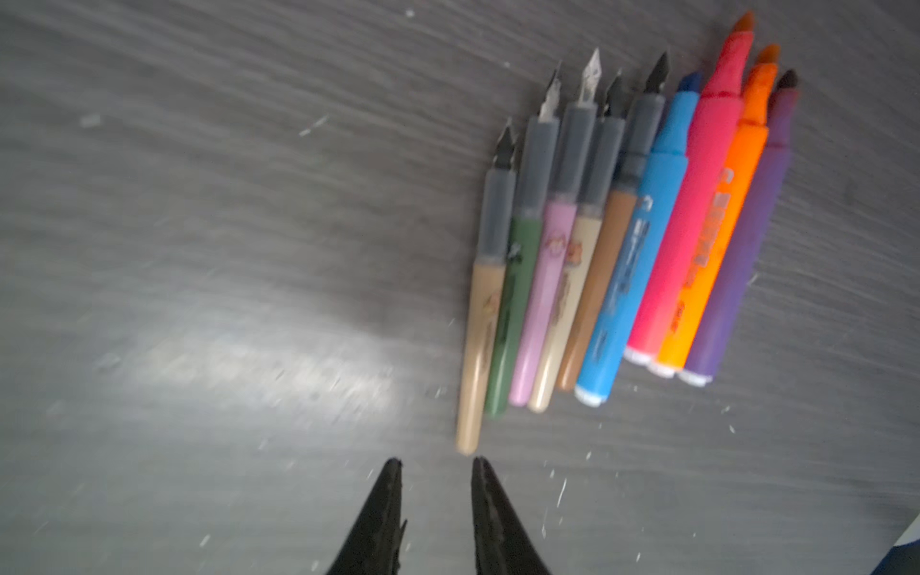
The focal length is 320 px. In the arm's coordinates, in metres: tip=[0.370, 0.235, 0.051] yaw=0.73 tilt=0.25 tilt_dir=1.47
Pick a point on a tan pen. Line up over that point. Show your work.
Tan pen: at (503, 174)
Where the gripper would land: (427, 384)
Offset right in the image ≈ 0.026 m
Offset up in the image ≈ 0.080 m
Image right, in the arm's axes = (cos(yaw), sin(yaw)) = (cos(0.73), sin(0.73)) = (0.745, 0.667)
Image up, in the arm's axes = (-sin(yaw), cos(yaw)) = (-0.667, 0.745)
Move = offset right · image right + offset up · image up = 0.026 · (0.745, 0.667) + 0.080 · (-0.667, 0.745) = (-0.034, 0.077) m
New position = tip + move = (0.370, 0.235) + (-0.034, 0.077) = (0.336, 0.312) m
Distance to move = √((-0.034)² + 0.077²) = 0.084 m
Already lined up (within 0.02 m)? 0.084 ≥ 0.02, so no
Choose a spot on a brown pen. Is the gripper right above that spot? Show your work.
Brown pen: at (647, 110)
Where the gripper would land: (427, 384)
Offset right in the image ≈ 0.078 m
Offset up in the image ≈ 0.101 m
Image right, in the arm's axes = (cos(yaw), sin(yaw)) = (cos(0.73), sin(0.73)) = (0.745, 0.667)
Image up, in the arm's axes = (-sin(yaw), cos(yaw)) = (-0.667, 0.745)
Move = offset right · image right + offset up · image up = 0.078 · (0.745, 0.667) + 0.101 · (-0.667, 0.745) = (-0.009, 0.127) m
New position = tip + move = (0.370, 0.235) + (-0.009, 0.127) = (0.361, 0.362) m
Distance to move = √((-0.009)² + 0.127²) = 0.127 m
Lined up (within 0.02 m)? 0.127 ≥ 0.02, so no
